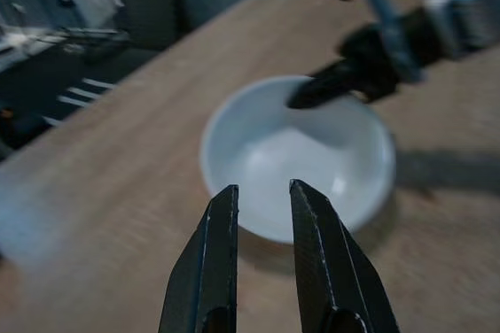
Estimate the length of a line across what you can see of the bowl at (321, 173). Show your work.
Physical size ≈ 16.6 cm
Edge pixels: (207, 123), (384, 201)
Size in the image = √((384 − 207)² + (201 − 123)²) = 193 px
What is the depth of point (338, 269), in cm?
7.1
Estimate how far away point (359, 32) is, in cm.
29.4
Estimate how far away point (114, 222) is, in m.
0.388
